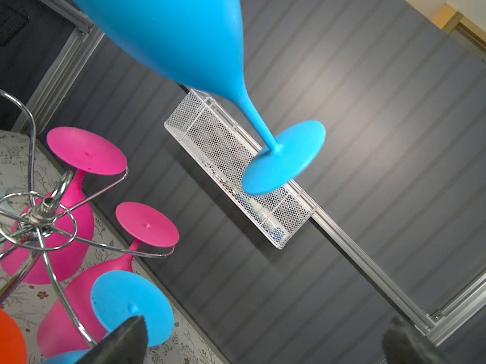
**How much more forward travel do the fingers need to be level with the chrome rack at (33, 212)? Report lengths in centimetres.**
10.9 cm.

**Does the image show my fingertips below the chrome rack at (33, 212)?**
Yes.

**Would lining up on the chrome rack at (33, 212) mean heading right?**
No.

